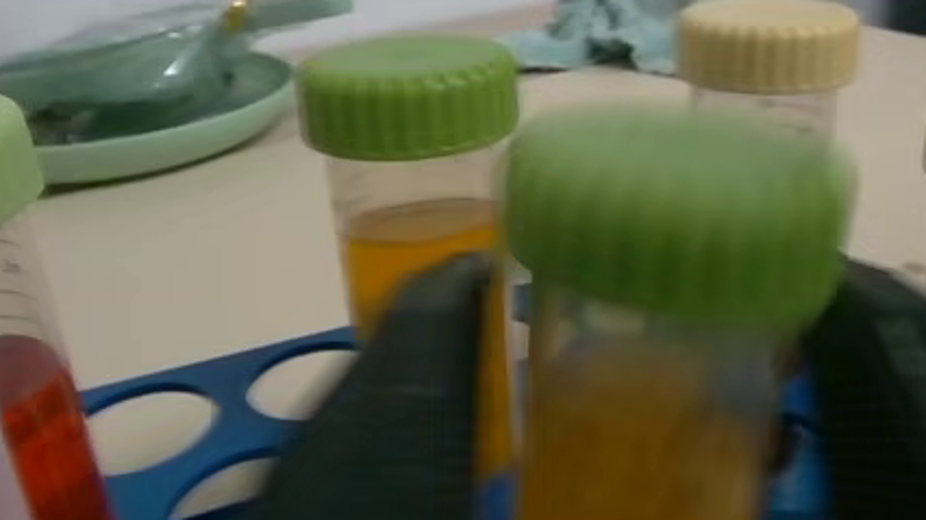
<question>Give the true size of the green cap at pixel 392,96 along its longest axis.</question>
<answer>1.2 inches</answer>
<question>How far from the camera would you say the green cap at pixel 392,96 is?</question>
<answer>4.7 inches</answer>
